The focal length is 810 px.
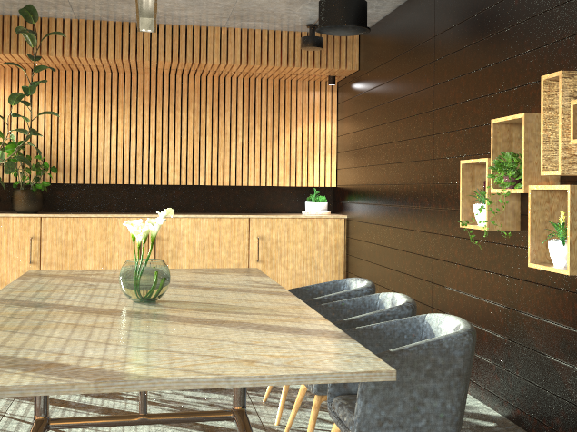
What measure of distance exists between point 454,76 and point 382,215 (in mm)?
2440

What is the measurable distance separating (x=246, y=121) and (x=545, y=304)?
6.24 m

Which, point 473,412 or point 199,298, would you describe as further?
point 473,412

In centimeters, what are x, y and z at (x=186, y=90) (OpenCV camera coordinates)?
(-132, -164, 1049)

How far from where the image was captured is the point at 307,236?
10.2 m

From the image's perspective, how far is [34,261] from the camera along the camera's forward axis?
9.67 metres

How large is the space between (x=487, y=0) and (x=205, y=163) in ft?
18.2

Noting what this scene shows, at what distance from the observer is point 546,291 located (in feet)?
16.6

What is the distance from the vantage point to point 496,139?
5.30m

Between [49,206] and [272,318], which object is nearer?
[272,318]

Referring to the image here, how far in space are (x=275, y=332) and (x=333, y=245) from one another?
6542 millimetres

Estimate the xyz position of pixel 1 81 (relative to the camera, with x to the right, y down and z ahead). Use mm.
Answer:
(-3549, -1676, 10109)

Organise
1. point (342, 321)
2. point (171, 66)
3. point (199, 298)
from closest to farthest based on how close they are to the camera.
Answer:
point (342, 321) < point (199, 298) < point (171, 66)

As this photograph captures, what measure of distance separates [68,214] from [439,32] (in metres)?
5.04

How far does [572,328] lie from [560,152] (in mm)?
1115

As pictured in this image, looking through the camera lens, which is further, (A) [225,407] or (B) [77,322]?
(A) [225,407]

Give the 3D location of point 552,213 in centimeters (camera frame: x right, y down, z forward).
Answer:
(159, -1, 479)

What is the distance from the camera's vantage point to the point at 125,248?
9840mm

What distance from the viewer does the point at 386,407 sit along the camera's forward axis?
3758mm

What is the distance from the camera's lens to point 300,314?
14.1 feet

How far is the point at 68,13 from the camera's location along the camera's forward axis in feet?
29.0

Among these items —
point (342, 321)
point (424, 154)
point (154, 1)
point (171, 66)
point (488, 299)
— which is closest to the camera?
point (342, 321)

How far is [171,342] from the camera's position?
138 inches
